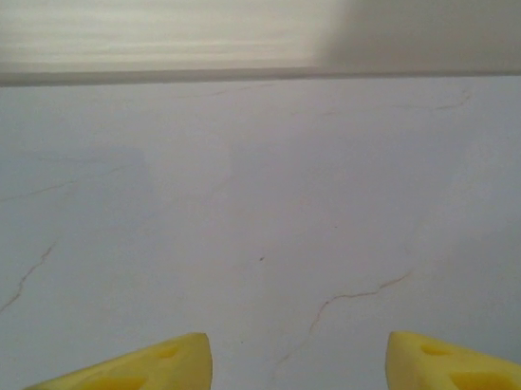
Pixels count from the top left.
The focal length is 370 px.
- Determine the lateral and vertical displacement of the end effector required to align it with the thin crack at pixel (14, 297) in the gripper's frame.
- The alignment correction needed for the thin crack at pixel (14, 297) in the gripper's own frame is 19.2 centimeters to the left and 9.0 centimeters down.
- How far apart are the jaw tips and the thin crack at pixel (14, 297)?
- The fingertips are 25.0 centimeters from the thin crack at pixel (14, 297).
